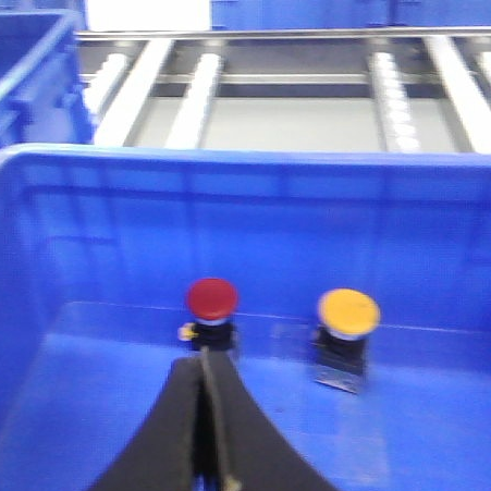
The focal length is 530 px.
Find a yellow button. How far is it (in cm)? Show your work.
Position in the image: (348, 310)
Opposite edges: (318, 309), (379, 314)
Apparent size = √((379 - 318)² + (314 - 309)²) = 61 px
Real size ≈ 3.9 cm
Depth = focal length · real size / apparent size = 530 · 3.9 / 61 = 33.9 cm
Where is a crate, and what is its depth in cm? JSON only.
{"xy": [12, 351], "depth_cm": 40.3}
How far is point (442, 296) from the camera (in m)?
0.41
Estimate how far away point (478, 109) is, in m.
0.69
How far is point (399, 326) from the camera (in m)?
0.43
